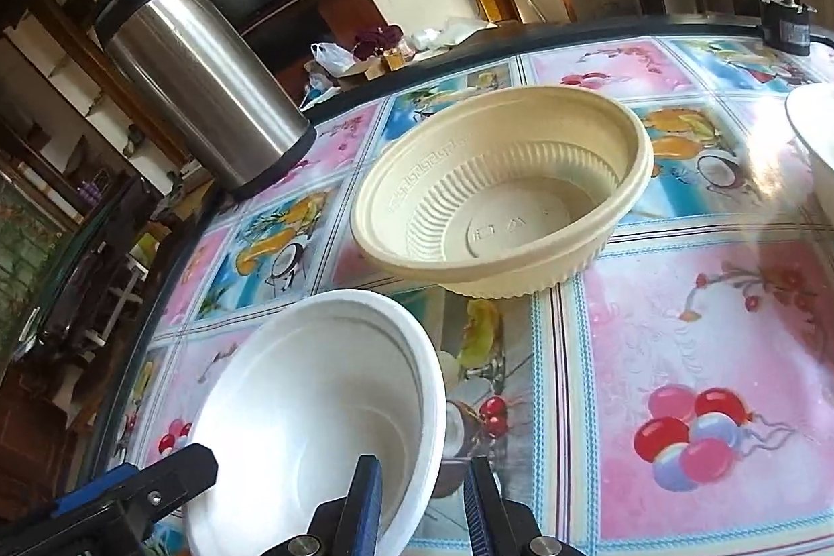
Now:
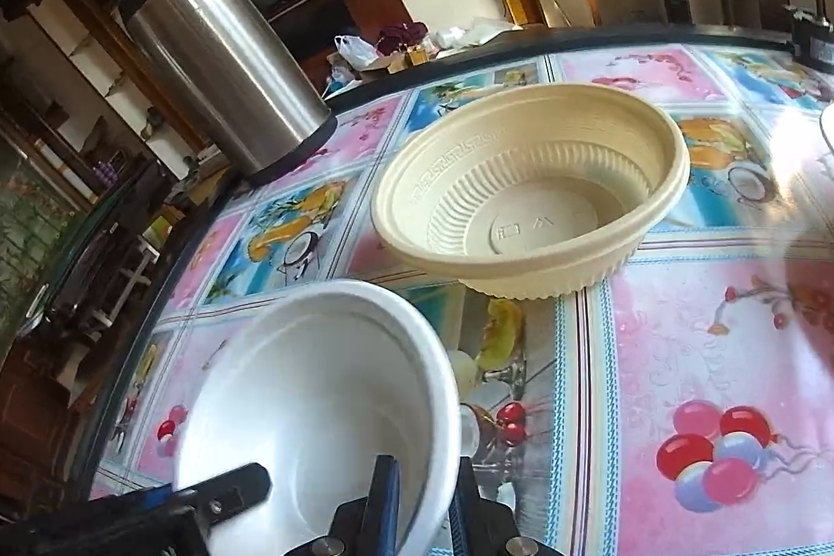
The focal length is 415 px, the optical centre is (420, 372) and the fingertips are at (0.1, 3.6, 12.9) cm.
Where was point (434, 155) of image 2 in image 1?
[409, 164]
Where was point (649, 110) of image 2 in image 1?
[613, 107]
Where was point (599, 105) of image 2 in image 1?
[567, 105]
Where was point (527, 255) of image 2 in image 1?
[502, 255]
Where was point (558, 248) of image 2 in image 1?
[532, 246]
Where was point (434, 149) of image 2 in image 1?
[409, 158]
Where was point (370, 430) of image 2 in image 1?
[366, 432]
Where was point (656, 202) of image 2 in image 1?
[622, 195]
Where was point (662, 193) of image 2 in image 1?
[627, 186]
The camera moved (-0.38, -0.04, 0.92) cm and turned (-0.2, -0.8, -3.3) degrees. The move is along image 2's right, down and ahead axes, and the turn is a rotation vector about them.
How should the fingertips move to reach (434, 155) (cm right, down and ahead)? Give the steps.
In image 1: (409, 164)
Lens distortion: too large to triangulate
Estimated depth ≈ 19.9 cm
Right of the camera ≈ 0.7 cm
Down from the camera ≈ -11.5 cm
Offset = (right, down, depth) - fingertips = (0.7, -11.5, 19.9) - (0.1, 3.6, 12.9) = (0.6, -15.1, 7.0) cm
Between the fingers? no
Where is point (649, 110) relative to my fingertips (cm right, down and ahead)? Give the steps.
In image 1: (613, 107)
Lens distortion: too large to triangulate
Estimated depth ≈ 13.7 cm
Right of the camera ≈ 10.3 cm
Down from the camera ≈ -11.7 cm
Offset = (right, down, depth) - fingertips = (10.3, -11.7, 13.7) - (0.1, 3.6, 12.9) = (10.2, -15.3, 0.8) cm
Between the fingers? no
